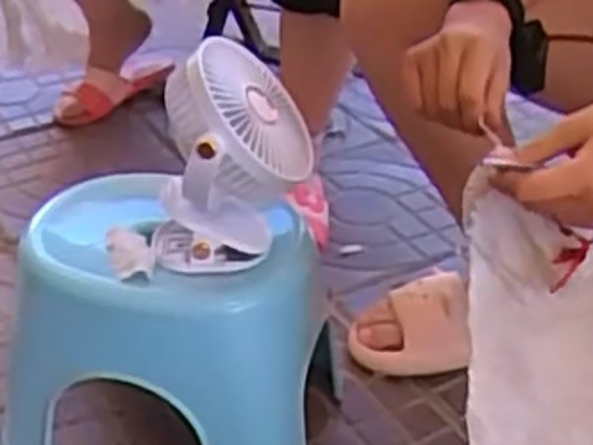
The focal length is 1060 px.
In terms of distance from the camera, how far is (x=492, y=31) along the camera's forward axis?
81.3 centimetres

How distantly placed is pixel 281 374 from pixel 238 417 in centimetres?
5.6

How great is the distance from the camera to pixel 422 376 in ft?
3.97

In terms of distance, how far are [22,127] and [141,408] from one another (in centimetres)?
73.9

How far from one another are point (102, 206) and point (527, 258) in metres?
0.43

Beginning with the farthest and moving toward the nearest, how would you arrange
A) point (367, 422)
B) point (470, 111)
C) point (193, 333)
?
point (367, 422), point (193, 333), point (470, 111)

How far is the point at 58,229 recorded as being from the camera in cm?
95.3

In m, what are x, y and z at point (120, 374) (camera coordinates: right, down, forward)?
(-0.162, 0.139, 0.968)

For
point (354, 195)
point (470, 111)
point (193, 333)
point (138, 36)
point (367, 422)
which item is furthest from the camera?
point (138, 36)

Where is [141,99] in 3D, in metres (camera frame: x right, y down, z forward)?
(-0.266, -0.212, 1.797)

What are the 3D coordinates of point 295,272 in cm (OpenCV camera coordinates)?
(-0.1, 4.7, 99.4)

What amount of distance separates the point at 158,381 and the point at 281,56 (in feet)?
3.62

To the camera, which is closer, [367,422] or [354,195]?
[367,422]

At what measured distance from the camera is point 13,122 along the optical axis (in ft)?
5.77

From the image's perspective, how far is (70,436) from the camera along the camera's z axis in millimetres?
1169

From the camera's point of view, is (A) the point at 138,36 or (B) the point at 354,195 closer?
(B) the point at 354,195

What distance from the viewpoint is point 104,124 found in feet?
5.65

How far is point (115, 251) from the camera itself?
0.99 meters

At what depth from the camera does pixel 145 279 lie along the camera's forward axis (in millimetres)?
948

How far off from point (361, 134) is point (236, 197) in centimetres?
84.9

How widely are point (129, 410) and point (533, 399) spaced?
495 millimetres

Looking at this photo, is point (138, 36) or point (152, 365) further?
point (138, 36)

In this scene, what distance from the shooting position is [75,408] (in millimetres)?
1169
